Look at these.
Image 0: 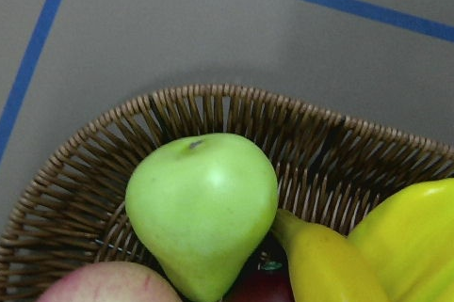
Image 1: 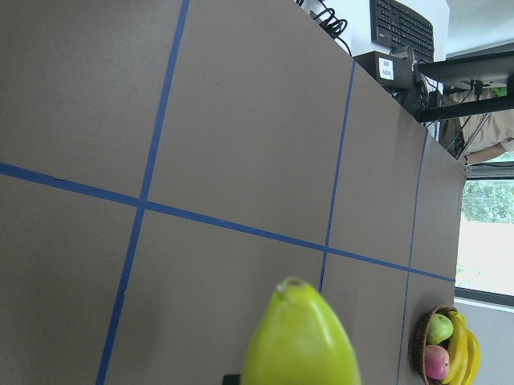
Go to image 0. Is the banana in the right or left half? Right
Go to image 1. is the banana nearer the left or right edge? Right
